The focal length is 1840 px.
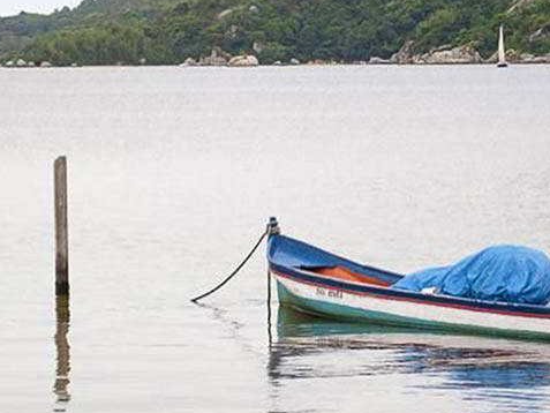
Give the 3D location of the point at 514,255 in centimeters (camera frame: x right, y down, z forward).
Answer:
(411, 84, 3141)

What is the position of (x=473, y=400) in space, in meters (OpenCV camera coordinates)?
(2.72, 2.67, 25.16)

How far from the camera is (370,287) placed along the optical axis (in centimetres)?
3255

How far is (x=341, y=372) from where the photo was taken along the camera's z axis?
2836cm

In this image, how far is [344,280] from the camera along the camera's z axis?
3334 cm

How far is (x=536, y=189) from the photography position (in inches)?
2625

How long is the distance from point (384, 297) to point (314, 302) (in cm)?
212

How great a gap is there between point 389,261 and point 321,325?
11.6 meters

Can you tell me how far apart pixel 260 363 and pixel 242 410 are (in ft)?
15.4

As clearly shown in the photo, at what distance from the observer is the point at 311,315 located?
3419 centimetres

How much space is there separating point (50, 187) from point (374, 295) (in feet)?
127

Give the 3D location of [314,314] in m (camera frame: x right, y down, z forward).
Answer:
(0.73, 2.00, 34.10)

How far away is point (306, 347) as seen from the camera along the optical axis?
31.2 meters

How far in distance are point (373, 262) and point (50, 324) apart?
12.8m

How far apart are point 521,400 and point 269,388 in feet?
12.9

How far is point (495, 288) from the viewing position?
30.8 meters

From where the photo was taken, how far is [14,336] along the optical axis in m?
32.4

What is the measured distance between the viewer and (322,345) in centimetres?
3130
